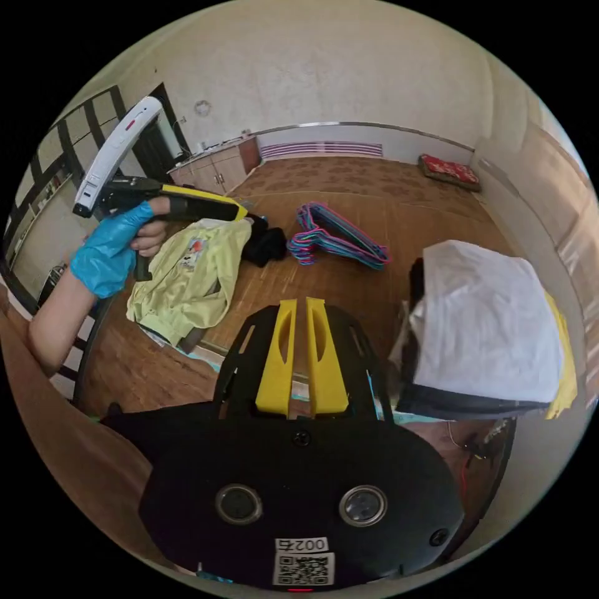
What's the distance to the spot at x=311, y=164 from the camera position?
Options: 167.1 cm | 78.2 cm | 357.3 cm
167.1 cm

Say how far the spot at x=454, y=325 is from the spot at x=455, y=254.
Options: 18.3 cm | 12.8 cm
18.3 cm

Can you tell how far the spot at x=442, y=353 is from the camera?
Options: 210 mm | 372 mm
210 mm

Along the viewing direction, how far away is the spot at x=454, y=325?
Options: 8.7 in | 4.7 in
8.7 in

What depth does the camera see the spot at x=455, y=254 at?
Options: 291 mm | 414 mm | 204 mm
291 mm

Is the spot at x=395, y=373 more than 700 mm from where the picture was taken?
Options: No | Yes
No

